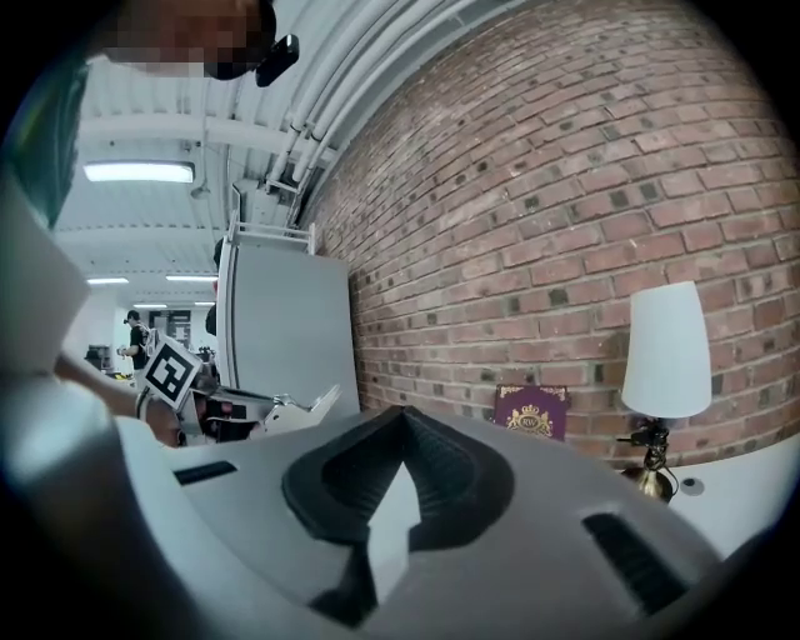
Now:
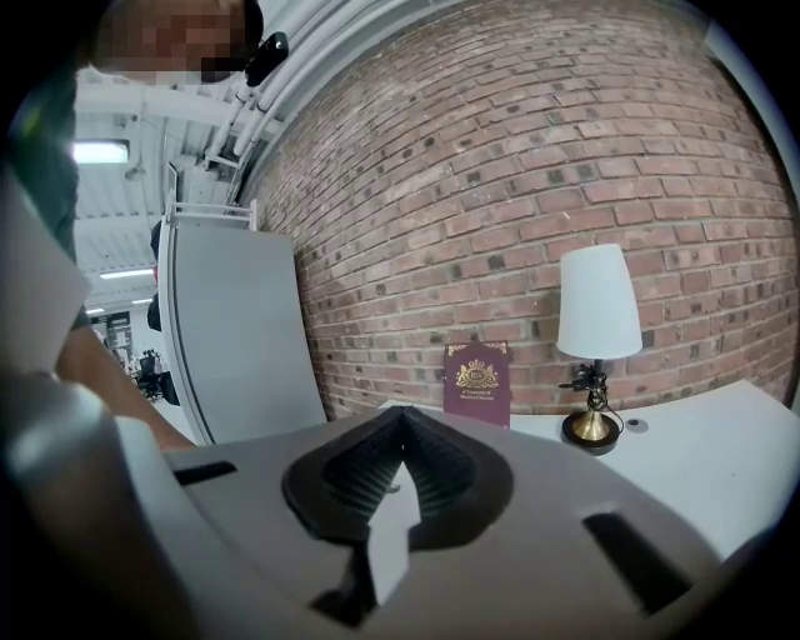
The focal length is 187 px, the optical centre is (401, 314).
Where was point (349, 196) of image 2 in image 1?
[402, 223]
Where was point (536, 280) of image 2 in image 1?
[602, 318]
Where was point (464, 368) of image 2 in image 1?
[516, 413]
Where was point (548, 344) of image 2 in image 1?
[610, 391]
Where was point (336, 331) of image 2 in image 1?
[384, 356]
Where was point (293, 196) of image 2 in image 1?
[349, 222]
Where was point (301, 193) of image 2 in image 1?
[357, 219]
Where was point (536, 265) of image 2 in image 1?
[603, 301]
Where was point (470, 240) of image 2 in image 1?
[530, 271]
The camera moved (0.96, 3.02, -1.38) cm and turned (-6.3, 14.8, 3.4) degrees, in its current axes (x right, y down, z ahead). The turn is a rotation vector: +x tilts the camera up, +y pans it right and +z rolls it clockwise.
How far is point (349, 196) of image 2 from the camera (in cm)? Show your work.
Same point in image 1: (402, 223)
Lens distortion: too large to triangulate
Depth ≈ 64.8 cm
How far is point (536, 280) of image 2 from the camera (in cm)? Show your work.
Same point in image 1: (602, 318)
Lens distortion: too large to triangulate
Depth ≈ 38.0 cm
